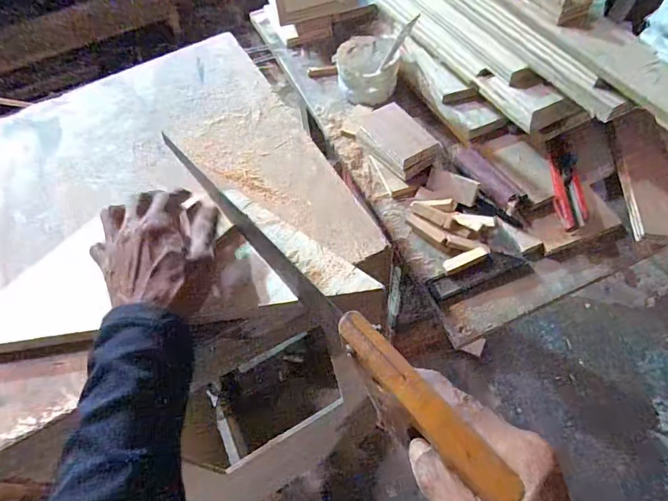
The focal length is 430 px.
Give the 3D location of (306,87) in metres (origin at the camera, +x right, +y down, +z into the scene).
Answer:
(-0.041, -0.248, 0.653)

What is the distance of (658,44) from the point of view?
1.542 metres

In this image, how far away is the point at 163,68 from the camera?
1.926 feet

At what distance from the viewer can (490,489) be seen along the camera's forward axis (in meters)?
0.219

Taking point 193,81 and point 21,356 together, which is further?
point 193,81

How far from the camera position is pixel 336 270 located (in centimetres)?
37.7

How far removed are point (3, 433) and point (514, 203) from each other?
0.526 metres

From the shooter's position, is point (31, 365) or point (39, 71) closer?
point (31, 365)

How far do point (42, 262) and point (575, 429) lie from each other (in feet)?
4.494

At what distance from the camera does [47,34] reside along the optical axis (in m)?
2.218

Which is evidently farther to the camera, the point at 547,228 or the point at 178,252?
the point at 547,228

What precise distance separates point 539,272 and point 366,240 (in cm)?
20.7

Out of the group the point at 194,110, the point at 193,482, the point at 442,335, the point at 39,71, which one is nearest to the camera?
the point at 442,335

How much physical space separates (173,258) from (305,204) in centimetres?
15.4

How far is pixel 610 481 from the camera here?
3.735 ft

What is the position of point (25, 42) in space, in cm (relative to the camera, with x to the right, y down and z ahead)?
(-155.2, -104.8, 218.3)

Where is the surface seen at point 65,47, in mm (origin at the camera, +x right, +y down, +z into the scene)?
(-1389, -1051, 2244)

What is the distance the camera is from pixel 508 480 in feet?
0.716

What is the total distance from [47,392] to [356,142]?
1.427 feet

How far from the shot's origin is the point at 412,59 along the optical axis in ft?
1.995

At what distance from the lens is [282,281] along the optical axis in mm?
372

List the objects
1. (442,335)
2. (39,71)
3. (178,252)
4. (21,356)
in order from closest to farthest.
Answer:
(178,252) → (21,356) → (442,335) → (39,71)

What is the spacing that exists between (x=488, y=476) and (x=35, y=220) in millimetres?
490
